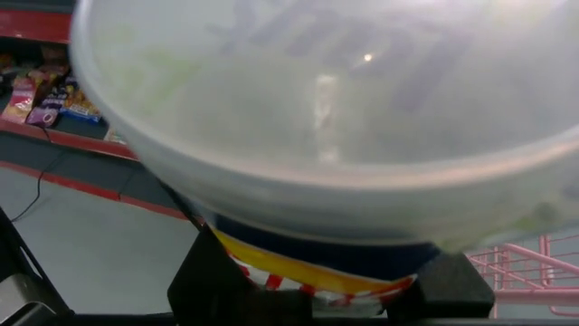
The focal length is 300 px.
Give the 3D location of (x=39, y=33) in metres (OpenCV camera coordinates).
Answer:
(-0.399, -0.210, 0.476)

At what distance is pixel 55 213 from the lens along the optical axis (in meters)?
1.315

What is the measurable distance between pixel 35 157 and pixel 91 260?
0.612m

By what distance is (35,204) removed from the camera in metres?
1.358

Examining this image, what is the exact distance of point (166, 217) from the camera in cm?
122.0

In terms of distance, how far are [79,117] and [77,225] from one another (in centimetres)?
62.9

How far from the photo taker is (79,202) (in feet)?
4.316

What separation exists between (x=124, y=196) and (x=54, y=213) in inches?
15.25

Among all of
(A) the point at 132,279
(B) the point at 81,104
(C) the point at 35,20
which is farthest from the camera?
(A) the point at 132,279

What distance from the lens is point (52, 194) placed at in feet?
4.464

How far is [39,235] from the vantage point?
1283 millimetres

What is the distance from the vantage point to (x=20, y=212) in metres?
1.356

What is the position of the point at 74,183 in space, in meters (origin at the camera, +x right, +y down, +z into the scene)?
(-0.938, 0.086, 1.306)

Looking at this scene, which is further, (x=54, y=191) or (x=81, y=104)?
(x=54, y=191)

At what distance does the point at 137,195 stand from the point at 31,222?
0.561 m

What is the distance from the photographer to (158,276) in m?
1.129

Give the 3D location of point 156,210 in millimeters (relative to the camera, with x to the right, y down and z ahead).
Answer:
(-530, 191, 1209)

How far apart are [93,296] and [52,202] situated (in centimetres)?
51.4

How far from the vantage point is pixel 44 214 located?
4.342 feet

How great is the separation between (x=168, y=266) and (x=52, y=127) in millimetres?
619

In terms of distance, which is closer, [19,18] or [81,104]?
[19,18]

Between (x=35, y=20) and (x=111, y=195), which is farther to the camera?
(x=111, y=195)

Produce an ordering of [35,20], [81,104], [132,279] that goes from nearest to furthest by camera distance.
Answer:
[35,20]
[81,104]
[132,279]
